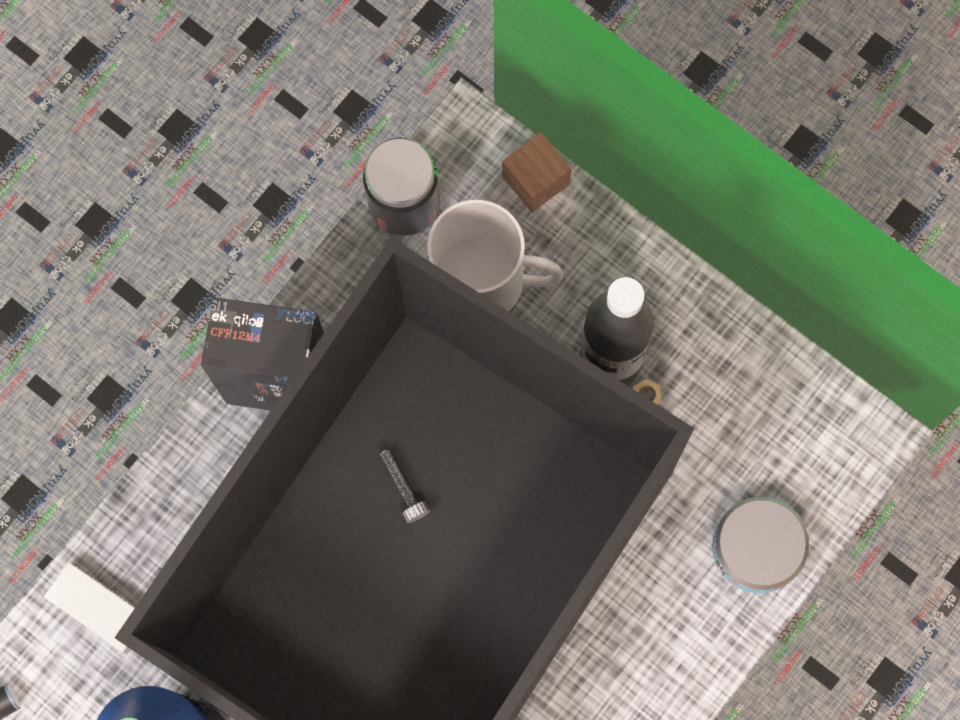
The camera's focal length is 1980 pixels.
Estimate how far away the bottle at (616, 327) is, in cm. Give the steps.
True span ≈ 5.9 cm
Edge pixels: (585, 318), (650, 338)
Apparent span = sqrt((650 - 585)^2 + (338 - 318)^2) = 68 px
Depth = focal length * true span / apparent span = 1980 * 5.9 / 68 = 171.8 cm
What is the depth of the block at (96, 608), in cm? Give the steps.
True span ≈ 3.8 cm
Edge pixels: (85, 625), (109, 590)
Apparent span = sqrt((109 - 85)^2 + (625 - 590)^2) = 42 px
Depth = focal length * true span / apparent span = 1980 * 3.8 / 42 = 179.1 cm
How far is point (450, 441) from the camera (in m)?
1.841
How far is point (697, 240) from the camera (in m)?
2.071
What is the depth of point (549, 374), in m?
1.719
